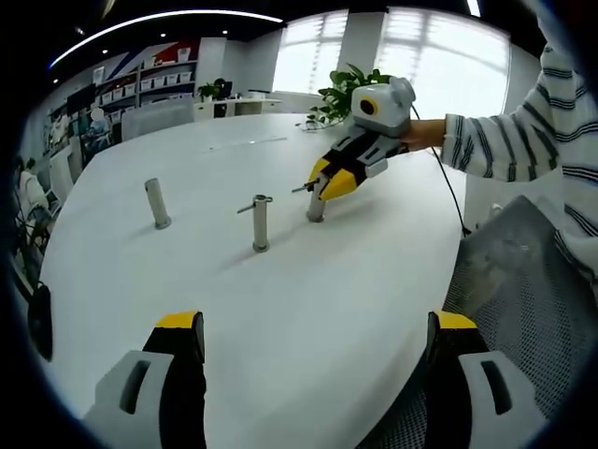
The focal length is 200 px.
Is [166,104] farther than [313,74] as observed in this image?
No

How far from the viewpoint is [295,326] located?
0.500 feet

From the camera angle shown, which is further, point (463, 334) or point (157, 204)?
point (157, 204)

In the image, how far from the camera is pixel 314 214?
265 mm

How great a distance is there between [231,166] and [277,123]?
1.866 feet

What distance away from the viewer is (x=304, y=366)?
0.13m

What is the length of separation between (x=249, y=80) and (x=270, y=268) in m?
5.17

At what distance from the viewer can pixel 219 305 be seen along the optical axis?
15.3cm

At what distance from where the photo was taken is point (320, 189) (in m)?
0.24

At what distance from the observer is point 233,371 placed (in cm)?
11.1

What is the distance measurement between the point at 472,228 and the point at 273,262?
2.58 meters

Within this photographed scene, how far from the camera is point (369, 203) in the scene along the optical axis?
33.9 centimetres

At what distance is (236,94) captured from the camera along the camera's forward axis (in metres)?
2.84

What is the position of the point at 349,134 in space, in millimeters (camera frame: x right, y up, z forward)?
(56, 139, 265)

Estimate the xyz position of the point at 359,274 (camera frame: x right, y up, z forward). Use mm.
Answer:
(52, -50, 209)

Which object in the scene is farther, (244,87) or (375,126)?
(244,87)

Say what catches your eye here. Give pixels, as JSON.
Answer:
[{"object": "grey mesh chair", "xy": [523, 281]}]

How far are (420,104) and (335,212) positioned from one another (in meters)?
2.43
